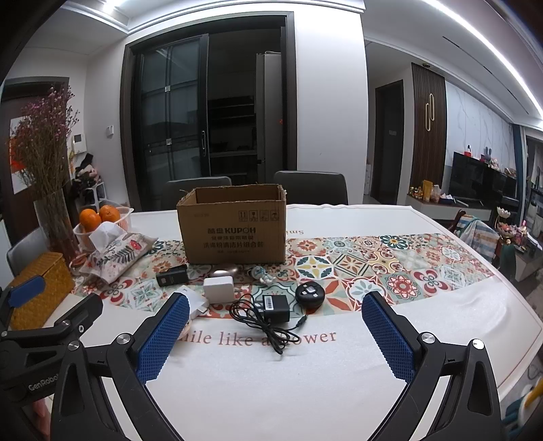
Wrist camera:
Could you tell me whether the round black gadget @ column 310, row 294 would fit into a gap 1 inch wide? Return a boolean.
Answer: False
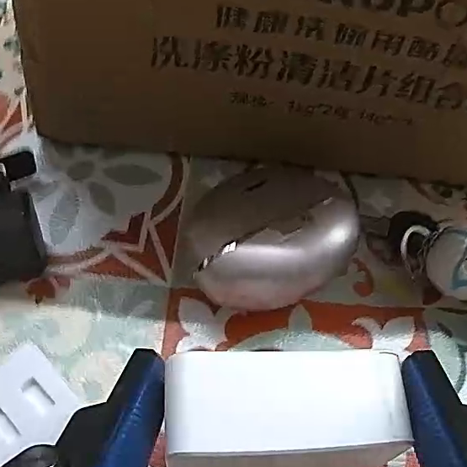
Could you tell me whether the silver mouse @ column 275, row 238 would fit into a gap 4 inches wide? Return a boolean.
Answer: True
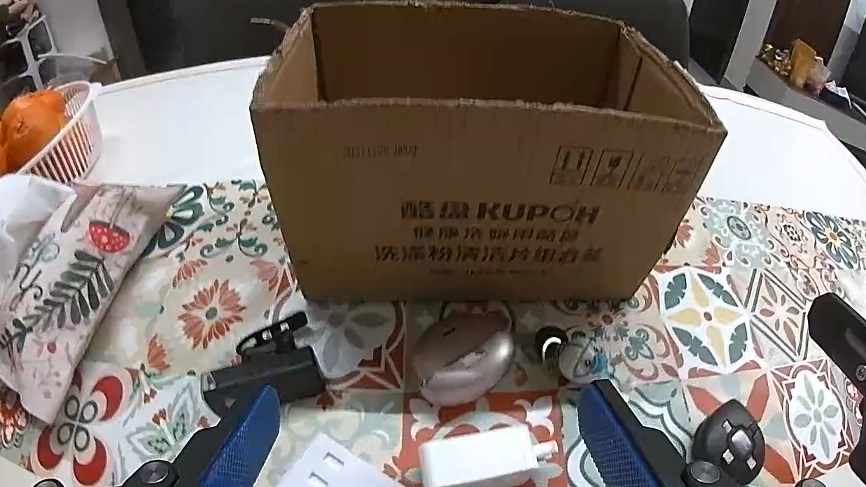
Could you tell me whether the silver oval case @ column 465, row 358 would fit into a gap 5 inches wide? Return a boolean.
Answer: True
